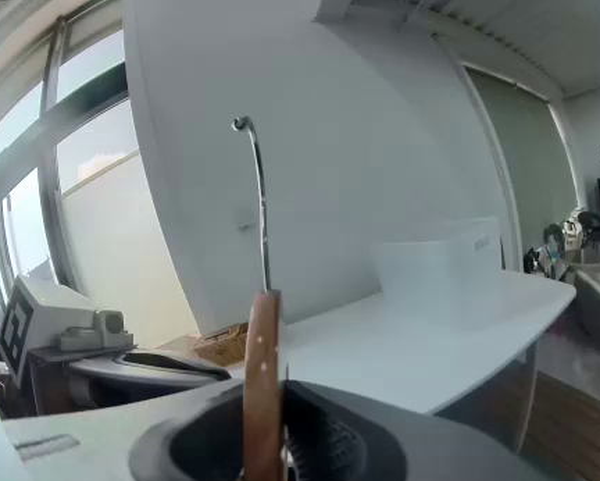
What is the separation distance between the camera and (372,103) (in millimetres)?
1112

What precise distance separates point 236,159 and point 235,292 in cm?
61.9

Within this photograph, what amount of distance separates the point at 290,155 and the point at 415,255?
0.73 m

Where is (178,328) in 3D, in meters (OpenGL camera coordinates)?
(-0.753, -0.534, -1.089)

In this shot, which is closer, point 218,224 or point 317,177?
point 218,224

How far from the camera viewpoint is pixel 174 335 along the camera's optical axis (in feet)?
3.54

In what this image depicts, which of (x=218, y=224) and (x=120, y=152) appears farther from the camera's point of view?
(x=120, y=152)

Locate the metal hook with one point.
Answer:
(261,206)

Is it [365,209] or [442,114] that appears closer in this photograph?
[365,209]

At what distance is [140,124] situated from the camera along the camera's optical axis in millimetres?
836

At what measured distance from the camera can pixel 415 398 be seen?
0.973 feet

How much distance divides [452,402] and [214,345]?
2.144ft

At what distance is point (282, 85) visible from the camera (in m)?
1.01

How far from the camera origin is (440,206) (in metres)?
1.17

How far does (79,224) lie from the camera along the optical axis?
101.7cm

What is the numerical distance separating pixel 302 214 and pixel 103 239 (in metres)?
1.30

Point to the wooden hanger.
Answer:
(261, 394)

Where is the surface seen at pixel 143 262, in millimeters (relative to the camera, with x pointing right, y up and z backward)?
(-962, -105, -1085)

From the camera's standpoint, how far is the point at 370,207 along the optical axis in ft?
3.45
